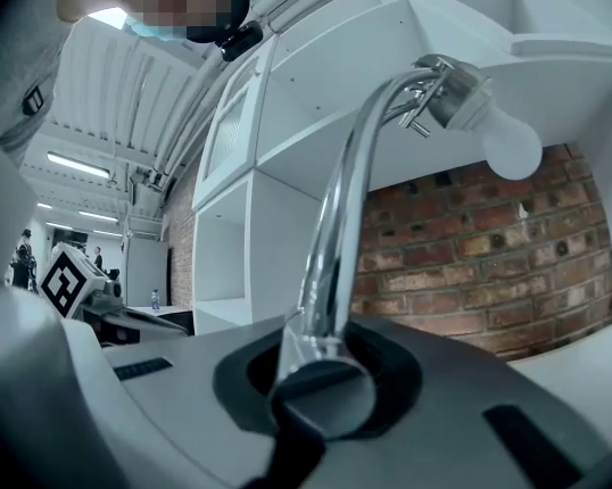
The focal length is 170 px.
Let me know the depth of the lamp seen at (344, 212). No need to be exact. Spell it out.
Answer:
sixty-three millimetres
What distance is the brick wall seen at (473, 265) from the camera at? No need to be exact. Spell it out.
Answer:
two hundred seventy-five millimetres
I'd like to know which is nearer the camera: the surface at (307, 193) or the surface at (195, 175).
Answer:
the surface at (307, 193)
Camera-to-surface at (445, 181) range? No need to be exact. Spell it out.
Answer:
three hundred nineteen millimetres
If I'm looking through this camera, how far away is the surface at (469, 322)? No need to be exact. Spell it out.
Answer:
two hundred sixty-nine millimetres
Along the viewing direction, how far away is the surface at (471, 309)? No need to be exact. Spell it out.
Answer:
two hundred sixty-nine millimetres
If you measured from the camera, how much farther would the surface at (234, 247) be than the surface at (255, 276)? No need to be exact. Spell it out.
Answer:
two hundred sixty-two millimetres
